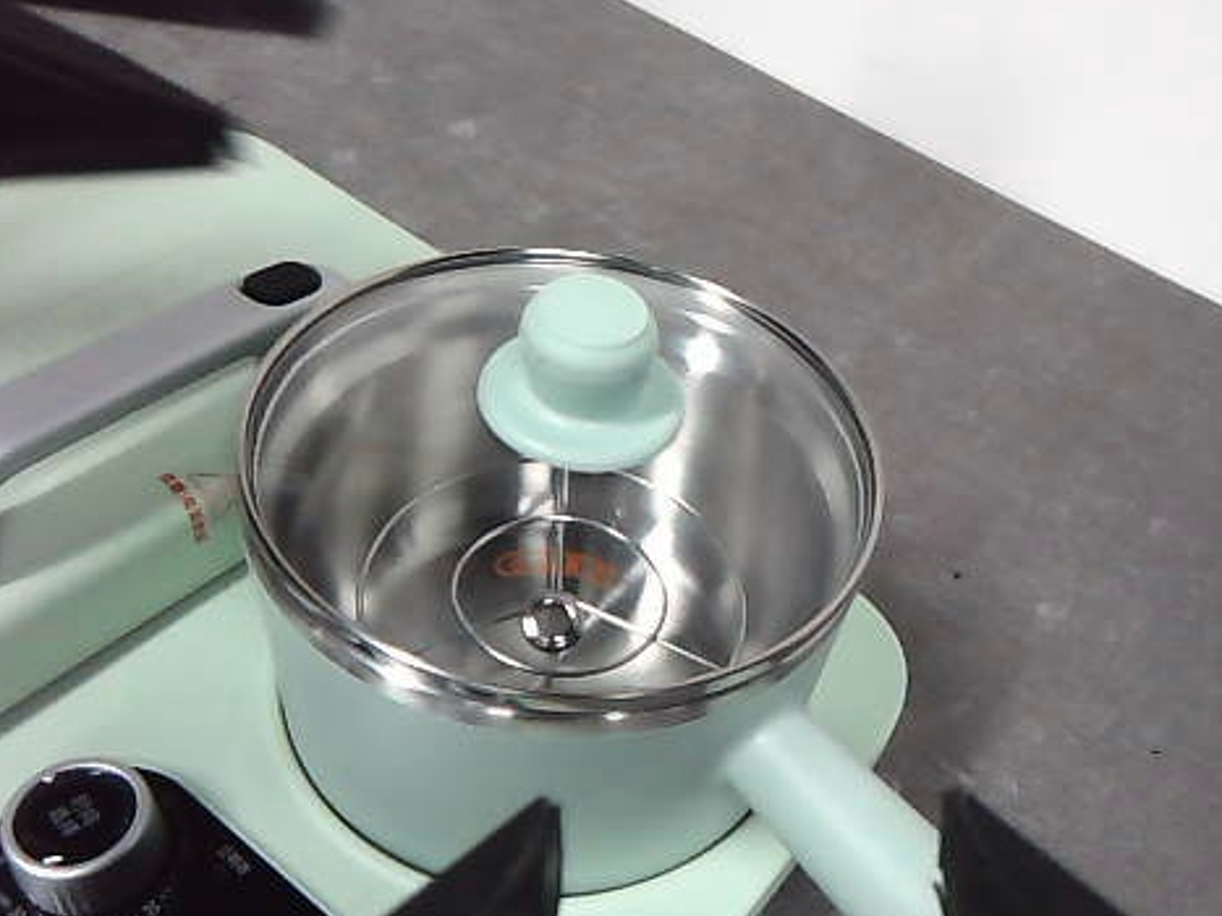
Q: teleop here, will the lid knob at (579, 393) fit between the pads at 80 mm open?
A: yep
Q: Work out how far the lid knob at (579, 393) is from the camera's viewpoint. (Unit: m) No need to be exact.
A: 0.27 m
